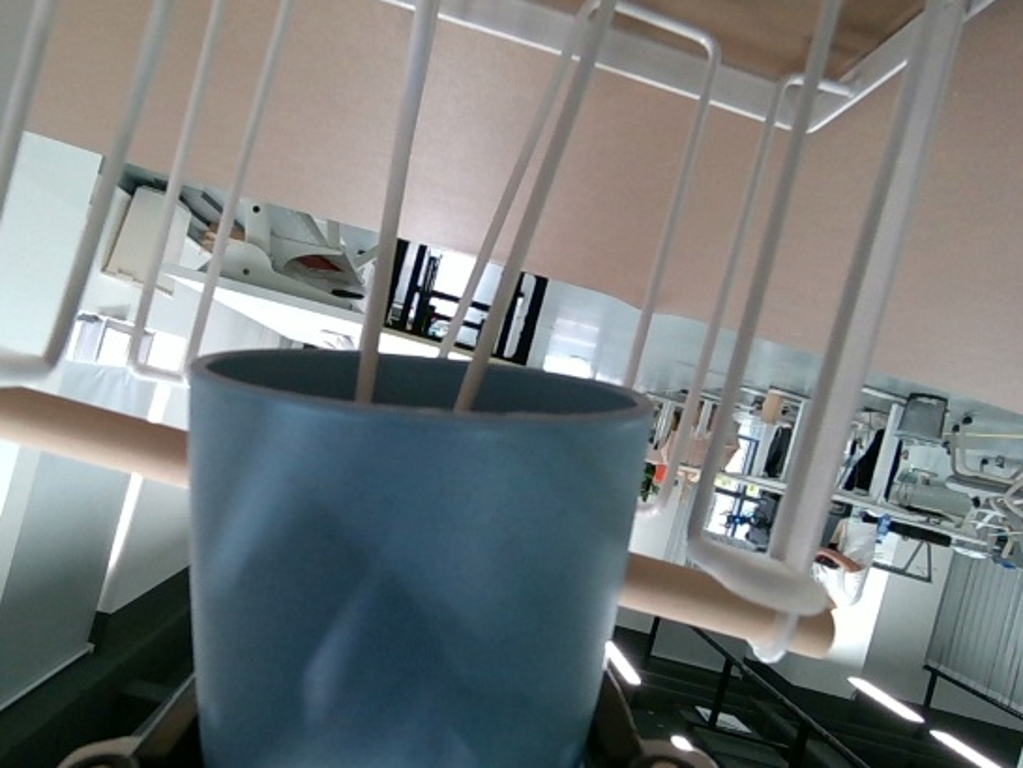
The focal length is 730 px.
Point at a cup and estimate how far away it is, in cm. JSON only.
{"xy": [409, 600], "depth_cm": 10.6}
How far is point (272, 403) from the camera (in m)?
0.10
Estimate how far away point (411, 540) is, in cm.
10.3
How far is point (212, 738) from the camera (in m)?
0.12
